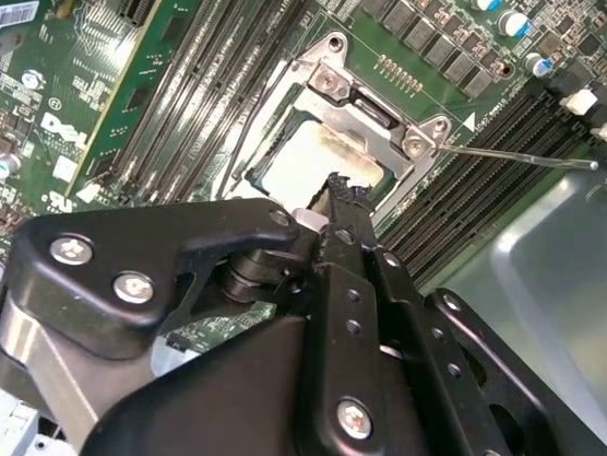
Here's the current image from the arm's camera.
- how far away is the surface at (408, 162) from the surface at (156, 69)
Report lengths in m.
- About 0.108 m.
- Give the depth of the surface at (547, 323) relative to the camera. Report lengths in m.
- The depth is 0.169 m.
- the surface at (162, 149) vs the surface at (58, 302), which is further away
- The surface at (162, 149), I'd say.
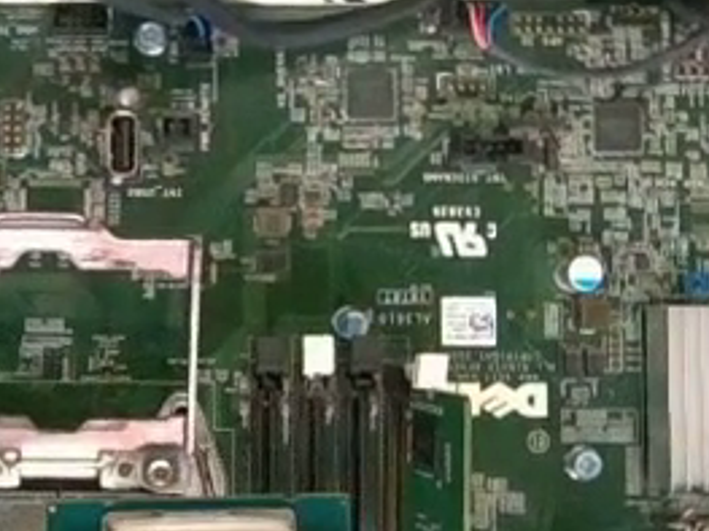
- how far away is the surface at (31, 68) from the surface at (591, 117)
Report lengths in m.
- About 0.132 m.
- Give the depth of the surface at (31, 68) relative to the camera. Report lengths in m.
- The depth is 0.242 m.
